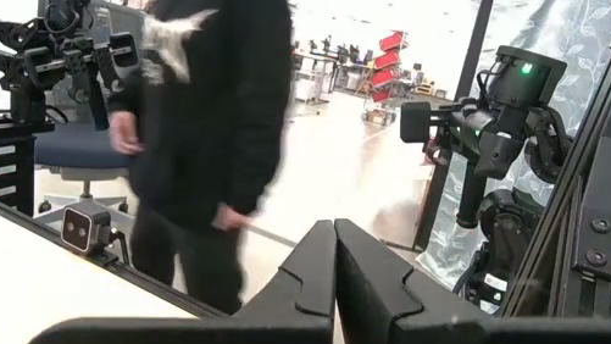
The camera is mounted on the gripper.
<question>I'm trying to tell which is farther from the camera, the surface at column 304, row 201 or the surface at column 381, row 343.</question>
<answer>surface at column 304, row 201</answer>
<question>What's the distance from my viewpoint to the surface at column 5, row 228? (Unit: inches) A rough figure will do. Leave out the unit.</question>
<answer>18</answer>
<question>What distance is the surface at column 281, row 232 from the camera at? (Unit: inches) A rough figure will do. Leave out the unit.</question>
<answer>100</answer>
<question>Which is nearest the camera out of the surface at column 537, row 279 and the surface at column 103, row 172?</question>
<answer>surface at column 537, row 279</answer>
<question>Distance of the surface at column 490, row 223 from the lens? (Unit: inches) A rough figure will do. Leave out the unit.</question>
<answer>20</answer>
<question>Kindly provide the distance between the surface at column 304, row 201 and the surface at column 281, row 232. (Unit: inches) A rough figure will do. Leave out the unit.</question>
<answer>14</answer>
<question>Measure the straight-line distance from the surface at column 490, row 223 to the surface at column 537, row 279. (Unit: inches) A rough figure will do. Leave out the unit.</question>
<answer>11</answer>
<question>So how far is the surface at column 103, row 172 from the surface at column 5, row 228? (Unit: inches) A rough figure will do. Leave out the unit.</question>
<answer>54</answer>
